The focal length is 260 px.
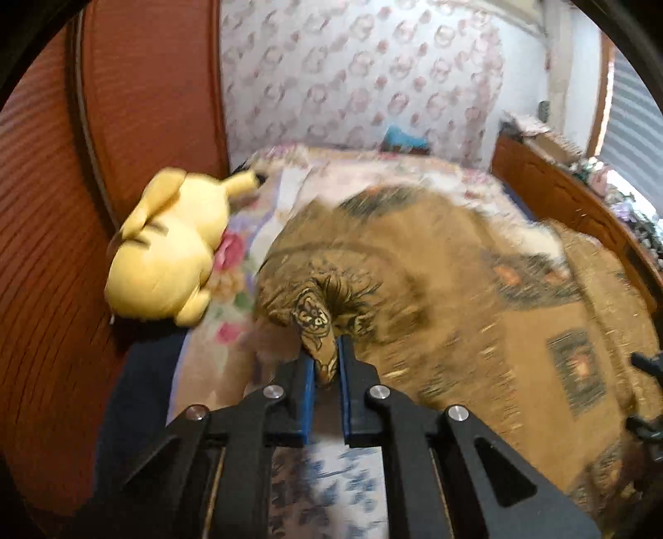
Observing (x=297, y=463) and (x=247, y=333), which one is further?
(x=247, y=333)

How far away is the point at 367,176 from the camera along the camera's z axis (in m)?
0.295

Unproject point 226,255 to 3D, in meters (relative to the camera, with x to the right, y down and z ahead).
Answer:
(-0.234, -0.045, 0.551)

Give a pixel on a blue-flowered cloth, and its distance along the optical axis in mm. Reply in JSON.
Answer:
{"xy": [331, 489], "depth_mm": 111}

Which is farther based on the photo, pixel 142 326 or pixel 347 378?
pixel 142 326

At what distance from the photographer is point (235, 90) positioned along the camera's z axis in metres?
1.473

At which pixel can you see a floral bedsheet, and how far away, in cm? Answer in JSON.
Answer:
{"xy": [231, 286], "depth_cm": 50.8}

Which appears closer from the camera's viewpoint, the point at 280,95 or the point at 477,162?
the point at 280,95

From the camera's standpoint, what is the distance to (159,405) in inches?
12.87

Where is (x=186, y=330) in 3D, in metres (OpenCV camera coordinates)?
(-0.283, 0.110, 0.443)

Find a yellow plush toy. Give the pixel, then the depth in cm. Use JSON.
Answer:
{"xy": [170, 253], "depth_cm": 41.1}

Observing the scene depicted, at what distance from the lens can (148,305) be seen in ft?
1.239

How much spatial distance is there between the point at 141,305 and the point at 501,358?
0.526 metres

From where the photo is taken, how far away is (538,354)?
0.167 metres

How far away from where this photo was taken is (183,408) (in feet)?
1.098

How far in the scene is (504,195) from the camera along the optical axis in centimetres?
109.6

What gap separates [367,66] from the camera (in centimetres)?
138.1

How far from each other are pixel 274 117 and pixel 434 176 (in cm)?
131.3

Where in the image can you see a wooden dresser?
(571, 207)

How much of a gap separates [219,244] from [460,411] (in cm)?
58.5

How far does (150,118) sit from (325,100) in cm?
150.0
